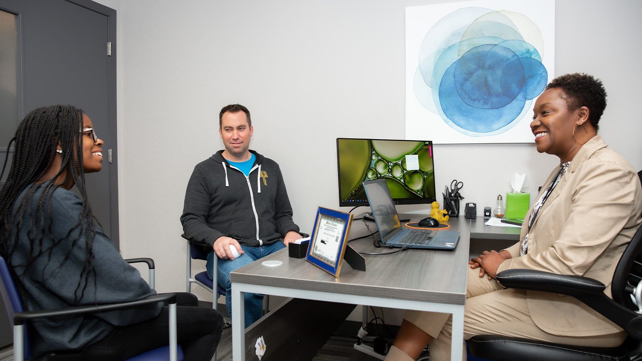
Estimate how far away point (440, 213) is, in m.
2.29
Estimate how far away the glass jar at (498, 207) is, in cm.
245.9
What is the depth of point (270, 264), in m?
1.41
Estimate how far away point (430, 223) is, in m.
2.08
